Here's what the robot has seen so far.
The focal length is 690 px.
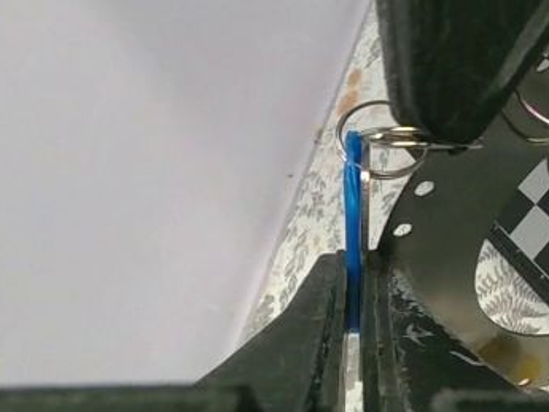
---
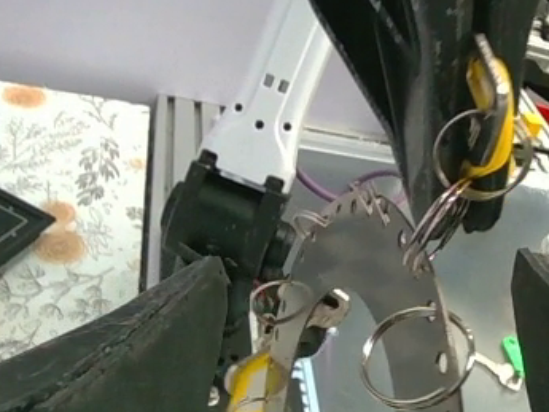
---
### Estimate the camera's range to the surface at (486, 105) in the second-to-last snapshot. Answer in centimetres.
10.7

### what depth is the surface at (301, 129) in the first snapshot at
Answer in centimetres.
93.8

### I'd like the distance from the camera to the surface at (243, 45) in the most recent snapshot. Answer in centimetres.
76.9

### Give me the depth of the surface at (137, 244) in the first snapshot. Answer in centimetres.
82.9

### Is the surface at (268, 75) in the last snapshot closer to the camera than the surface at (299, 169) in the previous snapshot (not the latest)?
Yep.

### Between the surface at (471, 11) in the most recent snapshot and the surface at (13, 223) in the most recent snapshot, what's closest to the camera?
surface at (471, 11) in the most recent snapshot

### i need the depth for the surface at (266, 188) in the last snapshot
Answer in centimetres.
45.8

